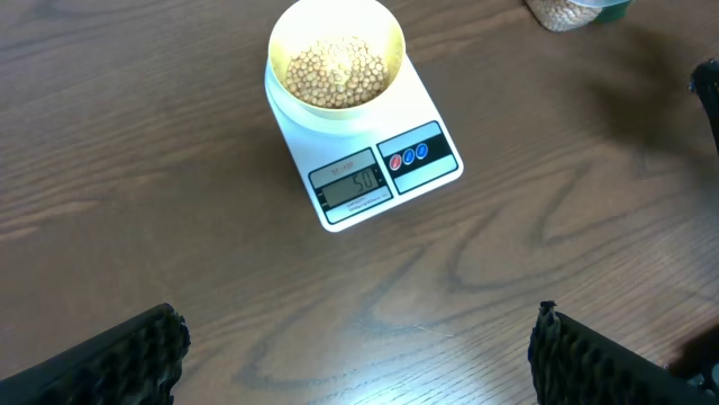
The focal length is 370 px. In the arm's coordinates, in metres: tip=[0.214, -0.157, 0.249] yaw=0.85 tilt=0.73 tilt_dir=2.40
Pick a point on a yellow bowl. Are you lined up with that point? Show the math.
Yellow bowl: at (316, 20)
Spot straight below the gripper: (354, 312)
Gap right in the image ≈ -0.042 m
Gap up in the image ≈ 0.266 m
Image right, in the arm's axes = (cos(yaw), sin(yaw)) = (cos(0.85), sin(0.85)) = (0.660, 0.751)
Image up, in the arm's axes = (-sin(yaw), cos(yaw)) = (-0.751, 0.660)
Move = gap right * image right + gap up * image up = -0.042 * (0.660, 0.751) + 0.266 * (-0.751, 0.660) = (-0.227, 0.144) m
Target = tip + move = (0.214, -0.157) + (-0.227, 0.144) = (-0.013, -0.013) m
Length of the move = sqrt((-0.227)^2 + 0.144^2) = 0.269 m
Lined up (within 0.02 m)? 0.269 >= 0.02, so no
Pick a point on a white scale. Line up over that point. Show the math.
White scale: at (378, 158)
Spot straight below the gripper: (354, 312)
Gap right in the image ≈ 0.021 m
Gap up in the image ≈ 0.145 m
Image right, in the arm's axes = (cos(yaw), sin(yaw)) = (cos(0.85), sin(0.85)) = (0.660, 0.751)
Image up, in the arm's axes = (-sin(yaw), cos(yaw)) = (-0.751, 0.660)
Move = gap right * image right + gap up * image up = 0.021 * (0.660, 0.751) + 0.145 * (-0.751, 0.660) = (-0.095, 0.111) m
Target = tip + move = (0.214, -0.157) + (-0.095, 0.111) = (0.119, -0.046) m
Length of the move = sqrt((-0.095)^2 + 0.111^2) = 0.146 m
Lined up before the move (within 0.02 m)? 0.146 >= 0.02, so no
